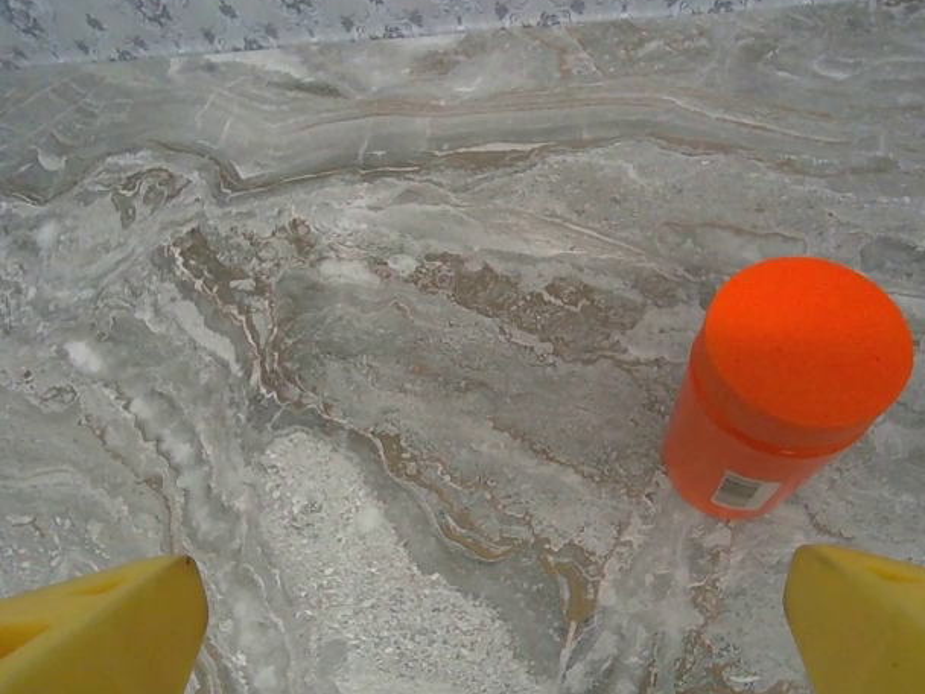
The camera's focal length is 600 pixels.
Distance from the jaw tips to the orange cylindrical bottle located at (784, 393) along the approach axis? ~6.0 cm
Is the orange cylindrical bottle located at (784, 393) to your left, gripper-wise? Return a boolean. false
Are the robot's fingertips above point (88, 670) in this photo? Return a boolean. true
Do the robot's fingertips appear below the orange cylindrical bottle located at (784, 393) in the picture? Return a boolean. true
